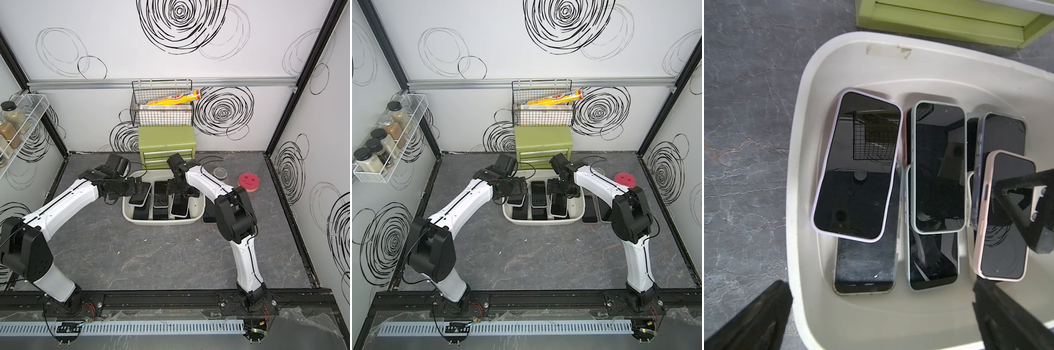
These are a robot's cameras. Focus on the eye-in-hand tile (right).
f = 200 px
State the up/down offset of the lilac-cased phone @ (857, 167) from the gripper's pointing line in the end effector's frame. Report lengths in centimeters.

0.2 centimeters up in the tool frame.

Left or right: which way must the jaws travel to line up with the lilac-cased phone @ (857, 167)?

Confirmed: left.

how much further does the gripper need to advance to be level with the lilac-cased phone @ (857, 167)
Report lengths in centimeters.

About 13.0 centimeters along the axis.

